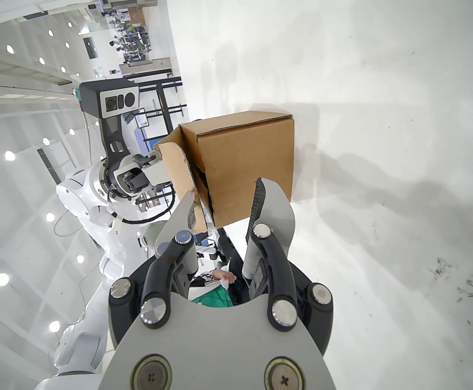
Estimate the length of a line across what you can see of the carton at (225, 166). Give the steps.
Physical size ≈ 10.8 cm
Opposite edges: (174, 186), (293, 140)
Apparent size = √((293 - 174)² + (186 - 140)²) = 128 px
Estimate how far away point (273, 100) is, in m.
0.15
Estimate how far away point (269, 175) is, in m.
0.15
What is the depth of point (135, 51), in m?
4.39
